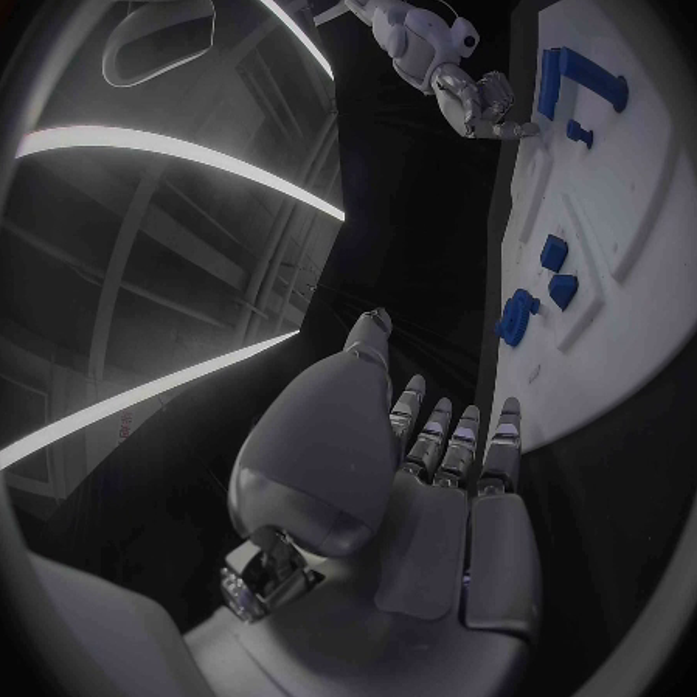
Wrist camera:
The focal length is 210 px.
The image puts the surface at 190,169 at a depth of 1.54 m.
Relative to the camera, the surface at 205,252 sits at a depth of 1.87 m.
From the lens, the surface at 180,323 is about 1.97 m away.
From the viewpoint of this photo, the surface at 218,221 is 1.99 m away.
